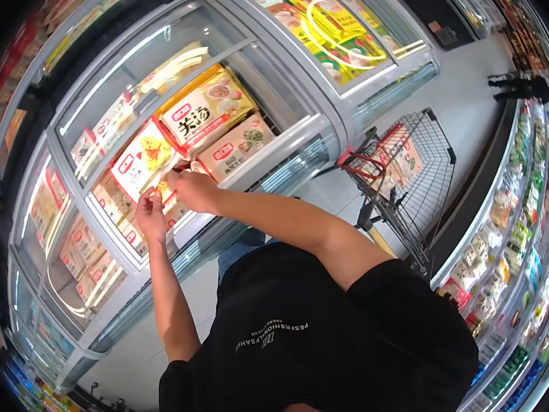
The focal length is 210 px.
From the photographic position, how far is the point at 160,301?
366 millimetres

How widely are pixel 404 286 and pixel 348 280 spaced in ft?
0.27

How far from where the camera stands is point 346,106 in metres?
0.52

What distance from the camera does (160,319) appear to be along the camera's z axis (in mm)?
353

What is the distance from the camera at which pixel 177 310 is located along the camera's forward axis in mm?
366

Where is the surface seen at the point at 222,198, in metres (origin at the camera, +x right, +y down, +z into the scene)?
(-0.099, -0.015, 0.391)

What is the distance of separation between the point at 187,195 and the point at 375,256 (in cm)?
36.6

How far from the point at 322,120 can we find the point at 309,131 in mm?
50

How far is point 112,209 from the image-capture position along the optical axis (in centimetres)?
69.0

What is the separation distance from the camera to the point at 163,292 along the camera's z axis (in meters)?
0.37

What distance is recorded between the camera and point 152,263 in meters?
0.39

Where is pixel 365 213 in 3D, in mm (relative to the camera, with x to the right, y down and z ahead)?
(236, 19, 512)

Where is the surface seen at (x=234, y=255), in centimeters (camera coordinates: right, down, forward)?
(-12.4, 14.9, 62.2)

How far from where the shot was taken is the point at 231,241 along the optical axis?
0.70 meters

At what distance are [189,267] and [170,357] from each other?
388 mm

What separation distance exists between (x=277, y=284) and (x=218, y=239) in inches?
16.41

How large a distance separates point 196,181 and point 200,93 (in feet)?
1.46

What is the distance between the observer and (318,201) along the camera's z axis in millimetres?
1550
